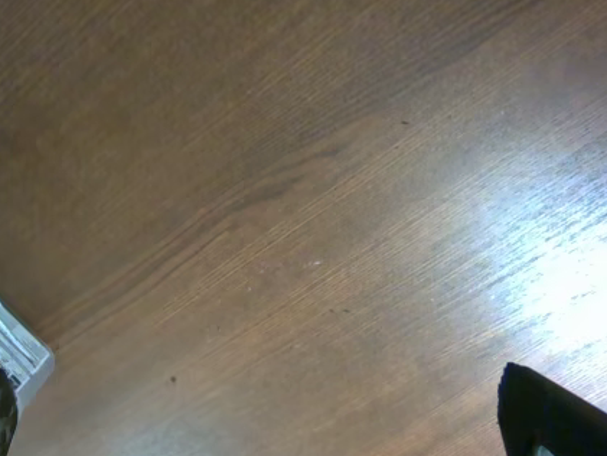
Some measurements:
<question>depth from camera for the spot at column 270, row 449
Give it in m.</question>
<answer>0.400 m</answer>
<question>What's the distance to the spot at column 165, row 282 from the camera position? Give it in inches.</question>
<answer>14.1 in</answer>
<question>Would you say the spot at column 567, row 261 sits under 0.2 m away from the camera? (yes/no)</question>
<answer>No</answer>
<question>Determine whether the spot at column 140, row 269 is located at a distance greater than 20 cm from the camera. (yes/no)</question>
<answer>Yes</answer>
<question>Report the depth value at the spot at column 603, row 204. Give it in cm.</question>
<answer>36.5 cm</answer>
